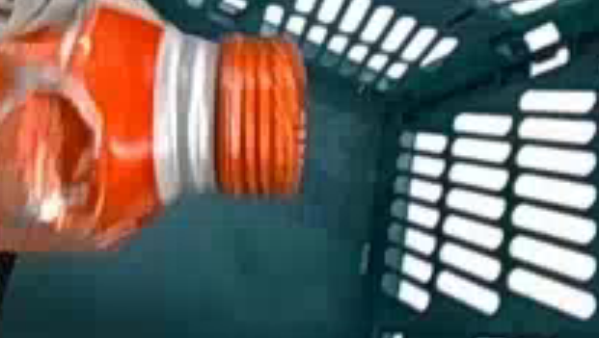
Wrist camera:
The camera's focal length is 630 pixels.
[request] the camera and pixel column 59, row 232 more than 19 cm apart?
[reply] No
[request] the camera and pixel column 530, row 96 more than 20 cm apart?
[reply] Yes
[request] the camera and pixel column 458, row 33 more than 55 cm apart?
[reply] No
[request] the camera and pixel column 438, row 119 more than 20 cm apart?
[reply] Yes
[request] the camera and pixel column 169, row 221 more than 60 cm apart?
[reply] No
